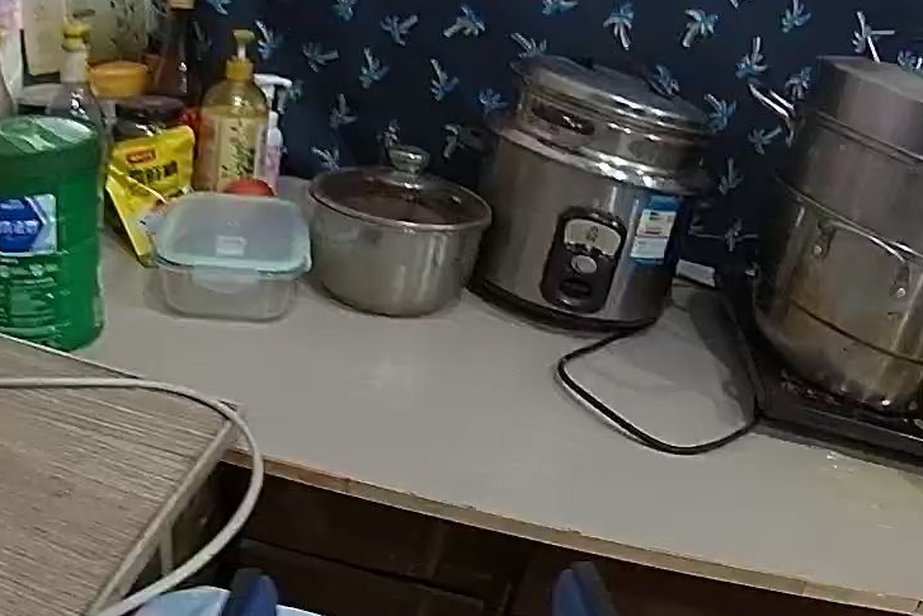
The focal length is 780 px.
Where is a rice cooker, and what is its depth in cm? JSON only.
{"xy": [589, 177], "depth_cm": 73.2}
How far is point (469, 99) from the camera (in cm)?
100.3
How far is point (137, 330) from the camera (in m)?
0.68
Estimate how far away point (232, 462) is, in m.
0.57
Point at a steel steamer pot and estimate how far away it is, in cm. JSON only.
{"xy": [900, 222], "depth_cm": 60.3}
